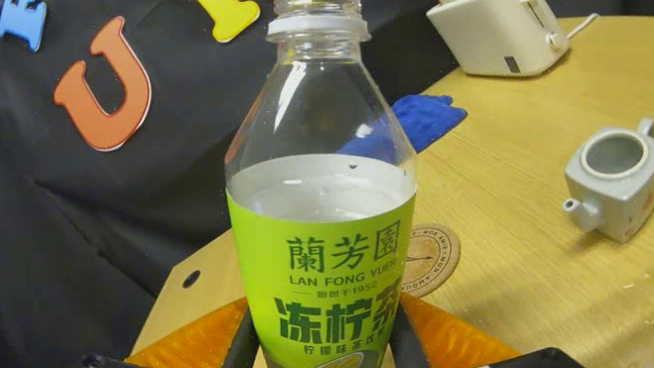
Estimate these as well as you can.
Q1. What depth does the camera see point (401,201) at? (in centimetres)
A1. Depth: 8.9 centimetres.

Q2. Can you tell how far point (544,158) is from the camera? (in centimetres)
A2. I'd say 25.6 centimetres.

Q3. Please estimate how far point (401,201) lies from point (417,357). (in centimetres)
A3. My estimate is 6.2 centimetres.

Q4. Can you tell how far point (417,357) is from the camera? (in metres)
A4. Looks like 0.089 metres.

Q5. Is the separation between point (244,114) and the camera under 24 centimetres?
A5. Nope

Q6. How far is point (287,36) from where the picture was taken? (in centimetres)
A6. Roughly 8.6 centimetres from the viewpoint.

